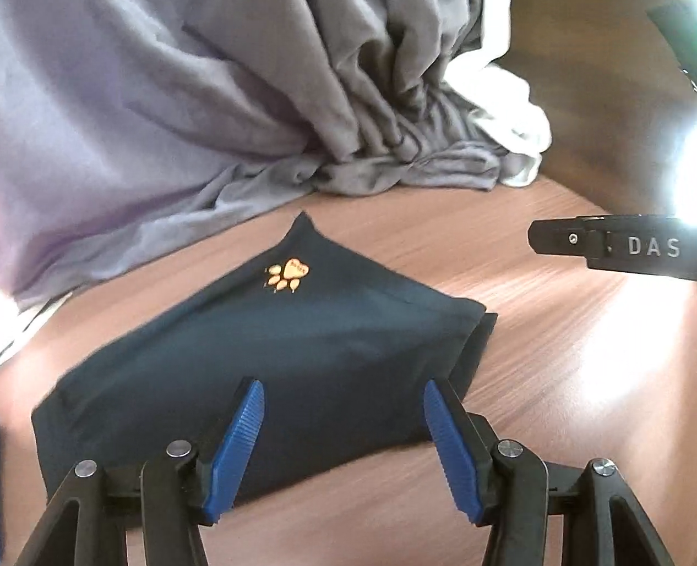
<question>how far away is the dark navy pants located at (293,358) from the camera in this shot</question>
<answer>around 247 mm</answer>
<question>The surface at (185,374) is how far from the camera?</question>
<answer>around 240 mm</answer>
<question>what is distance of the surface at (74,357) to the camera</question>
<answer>around 286 mm</answer>
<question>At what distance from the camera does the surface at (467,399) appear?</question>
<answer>around 208 mm</answer>
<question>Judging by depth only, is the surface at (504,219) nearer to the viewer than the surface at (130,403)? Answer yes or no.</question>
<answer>no</answer>
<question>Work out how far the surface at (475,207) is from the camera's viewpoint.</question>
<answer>around 376 mm</answer>
